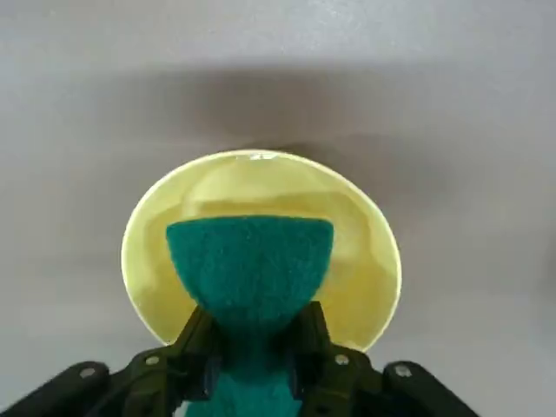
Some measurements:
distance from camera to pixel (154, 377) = 9 centimeters
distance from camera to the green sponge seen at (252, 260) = 12 centimeters
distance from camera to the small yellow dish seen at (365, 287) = 17 centimeters
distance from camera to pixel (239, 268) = 12 centimeters
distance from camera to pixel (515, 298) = 19 centimeters
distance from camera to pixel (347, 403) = 8 centimeters
